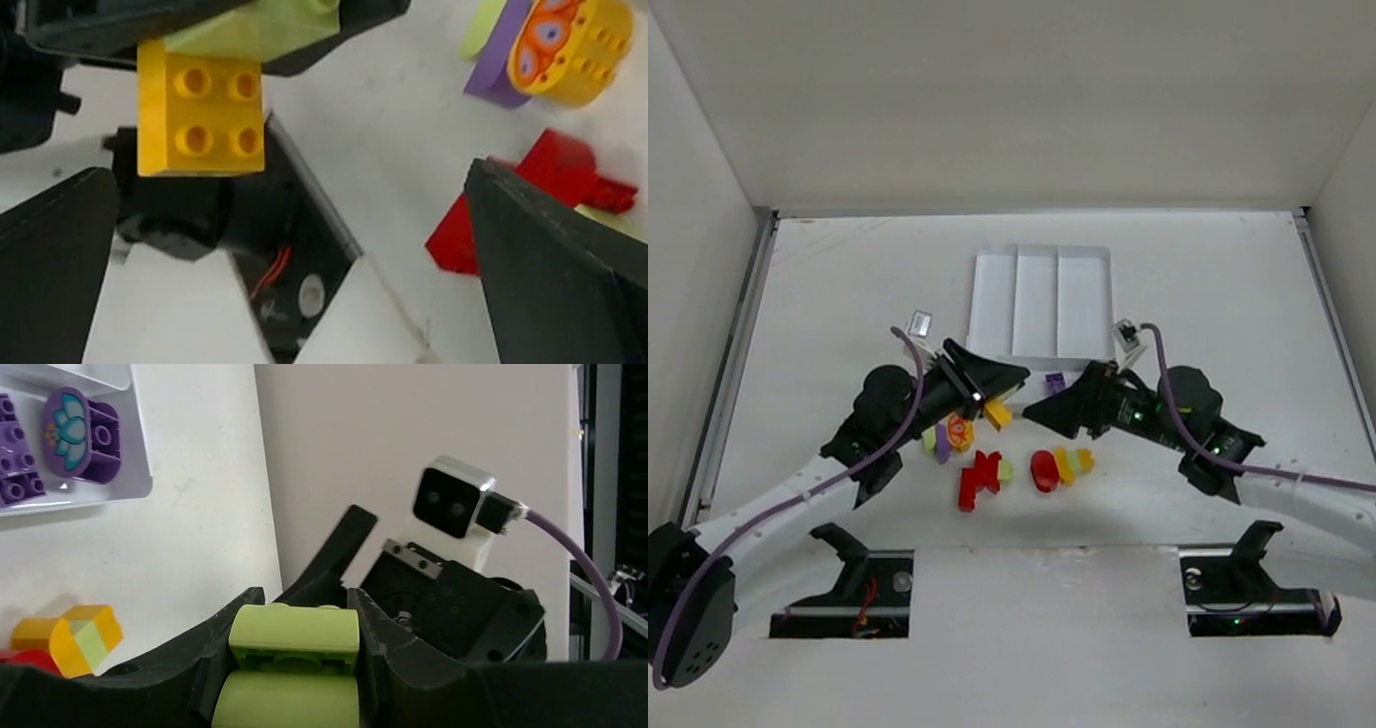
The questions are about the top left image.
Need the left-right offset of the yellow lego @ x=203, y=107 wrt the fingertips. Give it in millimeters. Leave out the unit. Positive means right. -25
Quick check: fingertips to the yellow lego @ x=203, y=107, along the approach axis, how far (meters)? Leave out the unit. 0.032
